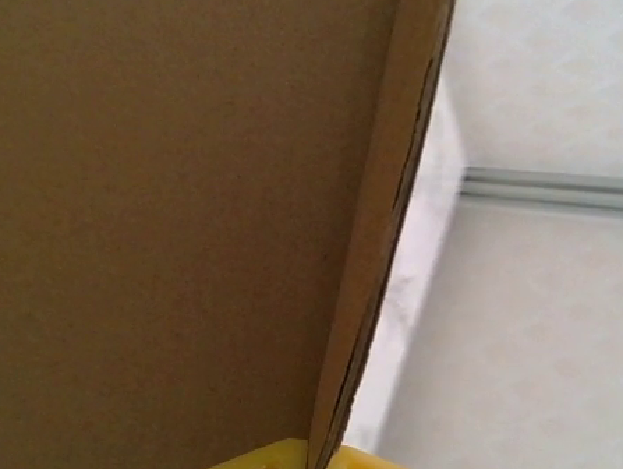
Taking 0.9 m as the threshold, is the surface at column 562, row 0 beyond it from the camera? nope
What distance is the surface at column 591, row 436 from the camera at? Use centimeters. 53.1 cm
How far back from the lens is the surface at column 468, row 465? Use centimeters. 55.8 cm
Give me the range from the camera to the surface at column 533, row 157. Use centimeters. 65.9 cm
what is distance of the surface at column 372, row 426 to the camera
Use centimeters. 53.4 cm
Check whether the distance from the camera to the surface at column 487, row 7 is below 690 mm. yep
